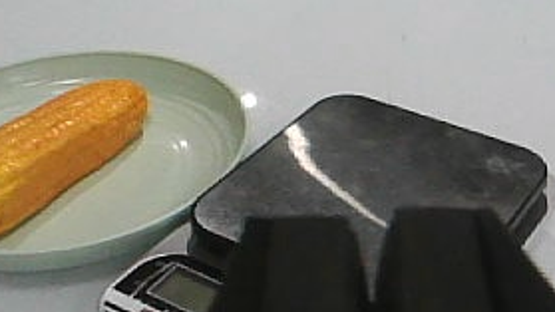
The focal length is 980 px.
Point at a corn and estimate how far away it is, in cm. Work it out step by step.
Location: (10, 171)
Endpoints: (19, 117), (66, 188)
Span in the image = √((66 - 19)² + (188 - 117)²) = 85 px
Real span ≈ 4.5 cm
Distance from the camera = focal length × real span / span in the image = 980 × 4.5 / 85 = 51.9 cm
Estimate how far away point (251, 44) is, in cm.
69.1
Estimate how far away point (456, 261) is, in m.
0.10
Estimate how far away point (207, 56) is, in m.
0.68
